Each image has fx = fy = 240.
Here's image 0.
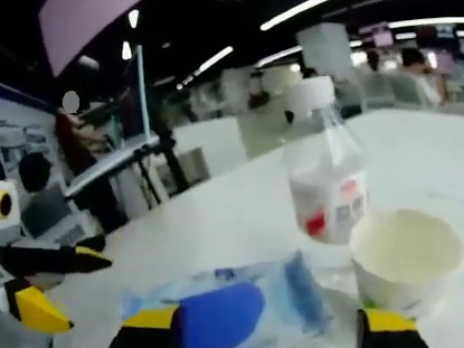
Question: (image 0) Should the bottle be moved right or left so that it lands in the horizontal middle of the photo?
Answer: left

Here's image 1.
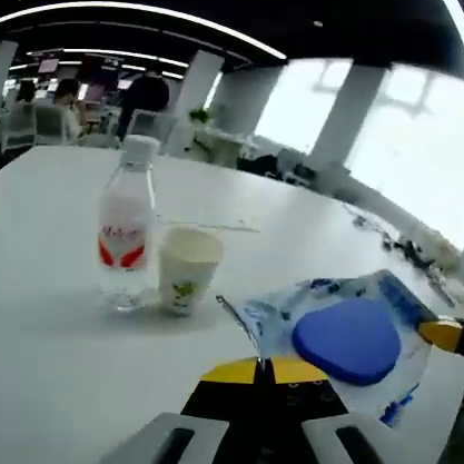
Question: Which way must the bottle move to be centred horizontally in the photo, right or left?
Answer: right

